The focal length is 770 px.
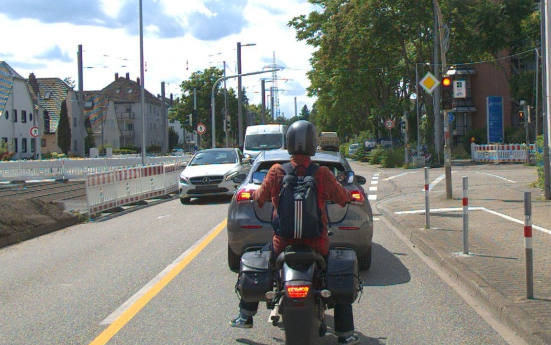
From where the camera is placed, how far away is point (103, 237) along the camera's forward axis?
46.8 ft

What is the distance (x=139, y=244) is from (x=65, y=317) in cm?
562

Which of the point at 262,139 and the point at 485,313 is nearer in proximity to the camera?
the point at 485,313

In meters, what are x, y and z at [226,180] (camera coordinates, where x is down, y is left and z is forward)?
(0.22, 1.35, 21.92)

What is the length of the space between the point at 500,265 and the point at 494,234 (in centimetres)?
306

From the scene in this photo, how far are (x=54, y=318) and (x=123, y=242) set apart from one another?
5972 mm

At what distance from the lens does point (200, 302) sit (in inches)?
301

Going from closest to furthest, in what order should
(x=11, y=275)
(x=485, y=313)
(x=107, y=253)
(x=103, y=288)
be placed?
1. (x=485, y=313)
2. (x=103, y=288)
3. (x=11, y=275)
4. (x=107, y=253)

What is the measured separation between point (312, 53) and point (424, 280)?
59.3m

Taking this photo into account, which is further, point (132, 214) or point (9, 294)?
point (132, 214)

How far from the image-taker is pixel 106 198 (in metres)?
20.0

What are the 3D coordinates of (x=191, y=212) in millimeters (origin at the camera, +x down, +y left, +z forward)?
(917, 2027, 19045)

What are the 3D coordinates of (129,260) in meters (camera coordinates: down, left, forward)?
(1.14, 1.99, 10.83)

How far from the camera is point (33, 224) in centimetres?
1538

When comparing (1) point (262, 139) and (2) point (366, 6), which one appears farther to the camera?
(2) point (366, 6)

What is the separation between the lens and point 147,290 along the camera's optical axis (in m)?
8.34

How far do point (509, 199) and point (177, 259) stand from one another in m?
10.4

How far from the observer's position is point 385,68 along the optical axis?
74.0m

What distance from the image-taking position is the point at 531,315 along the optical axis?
253 inches

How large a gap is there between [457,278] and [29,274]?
535 centimetres

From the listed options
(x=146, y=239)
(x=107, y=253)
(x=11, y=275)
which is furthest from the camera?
(x=146, y=239)

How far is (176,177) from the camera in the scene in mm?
27018

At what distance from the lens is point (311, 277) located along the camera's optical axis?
517cm
